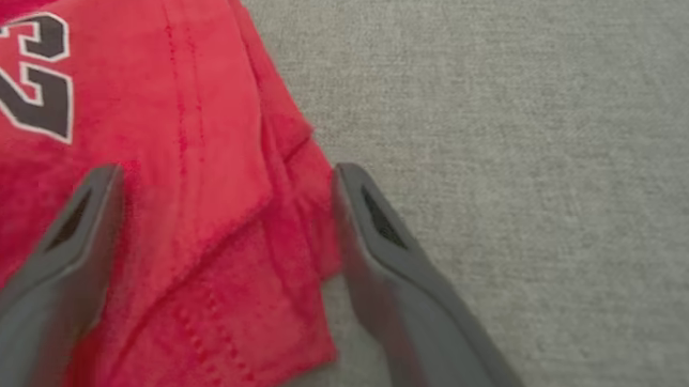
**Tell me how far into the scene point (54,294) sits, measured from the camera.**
7.0 centimetres

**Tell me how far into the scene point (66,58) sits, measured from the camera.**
12.4 centimetres

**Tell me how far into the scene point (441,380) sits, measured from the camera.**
7.0 centimetres

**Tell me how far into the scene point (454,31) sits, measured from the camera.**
14.9 centimetres

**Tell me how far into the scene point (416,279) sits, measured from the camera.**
8.2 centimetres

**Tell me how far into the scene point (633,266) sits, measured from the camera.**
10.8 centimetres

